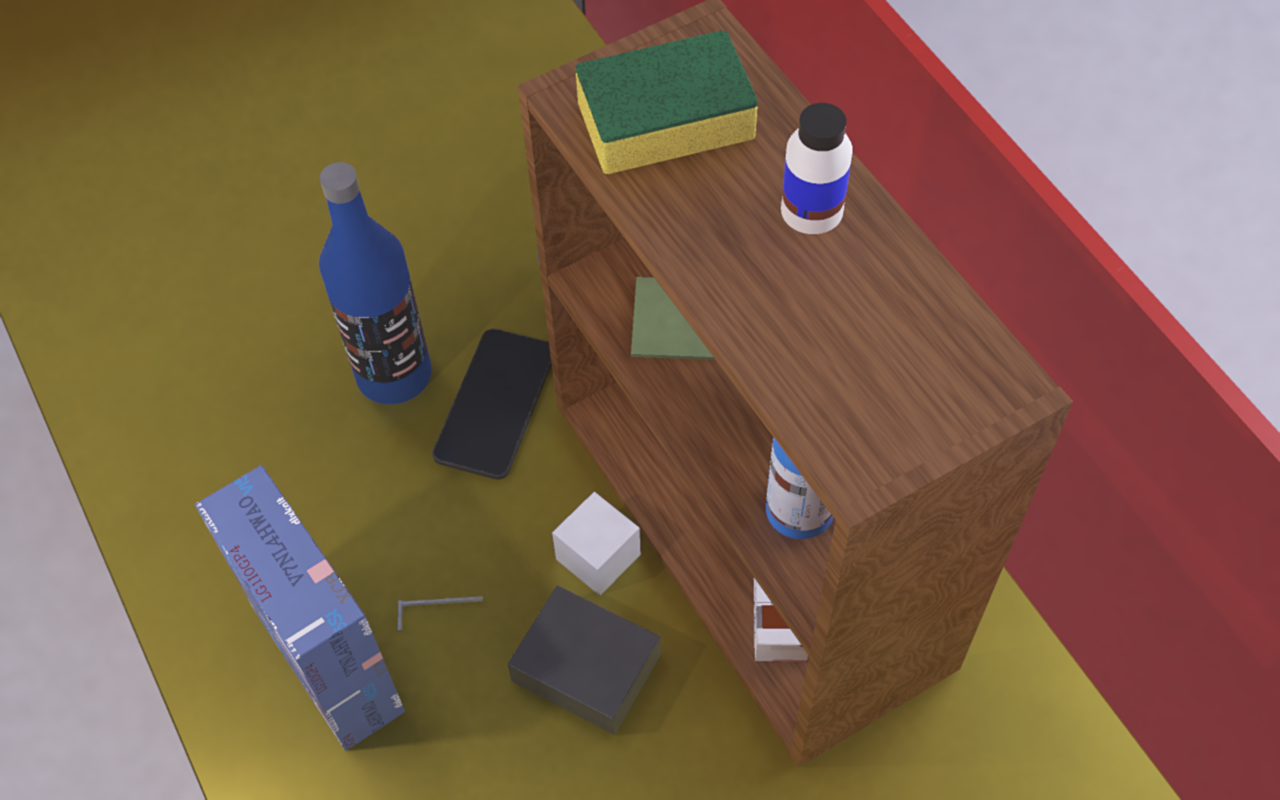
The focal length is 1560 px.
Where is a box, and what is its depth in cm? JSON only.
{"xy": [585, 659], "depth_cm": 134.1}
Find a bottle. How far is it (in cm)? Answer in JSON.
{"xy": [371, 295], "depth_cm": 137.3}
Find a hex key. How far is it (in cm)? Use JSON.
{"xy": [429, 603], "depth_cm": 141.2}
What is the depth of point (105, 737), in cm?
213.6
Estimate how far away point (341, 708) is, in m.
1.277
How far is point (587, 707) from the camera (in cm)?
132.3
